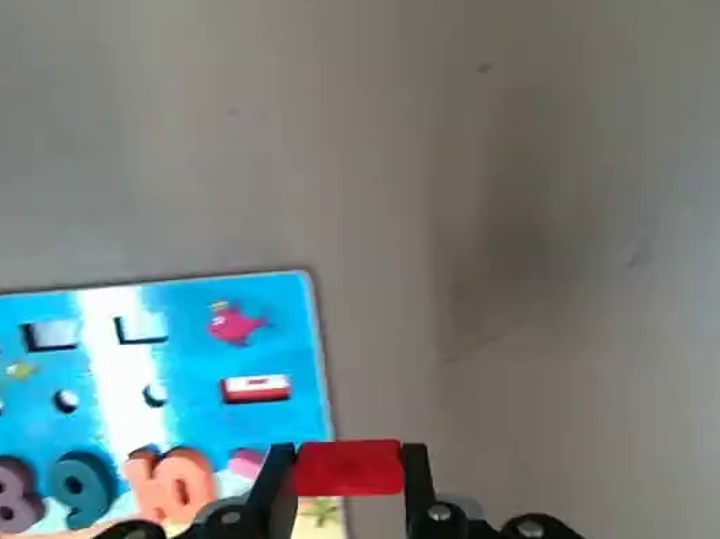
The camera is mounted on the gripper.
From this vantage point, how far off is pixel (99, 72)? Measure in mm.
220 mm.

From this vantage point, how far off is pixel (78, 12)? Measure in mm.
216 mm.

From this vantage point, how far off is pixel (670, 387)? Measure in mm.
222 mm.

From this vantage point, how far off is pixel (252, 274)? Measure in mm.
230 mm.

